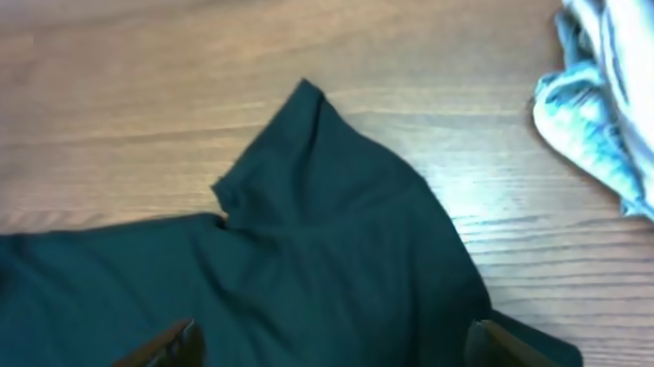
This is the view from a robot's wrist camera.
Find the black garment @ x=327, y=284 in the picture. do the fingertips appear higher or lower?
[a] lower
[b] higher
[a] lower
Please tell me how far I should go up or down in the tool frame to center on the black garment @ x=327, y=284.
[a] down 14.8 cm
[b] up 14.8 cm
[a] down 14.8 cm
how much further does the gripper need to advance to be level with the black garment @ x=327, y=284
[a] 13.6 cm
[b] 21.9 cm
[b] 21.9 cm
